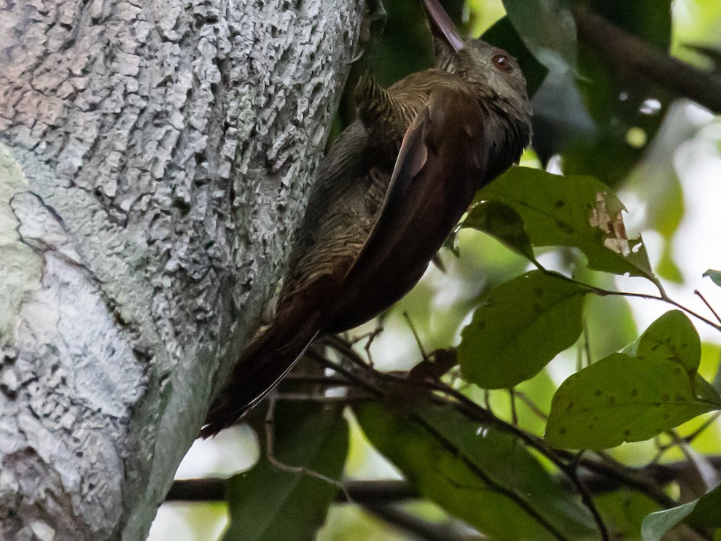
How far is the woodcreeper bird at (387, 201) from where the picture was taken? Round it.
75 cm
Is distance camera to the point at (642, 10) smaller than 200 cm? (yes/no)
yes
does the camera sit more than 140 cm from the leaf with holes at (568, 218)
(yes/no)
no
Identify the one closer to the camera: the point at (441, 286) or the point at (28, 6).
the point at (28, 6)
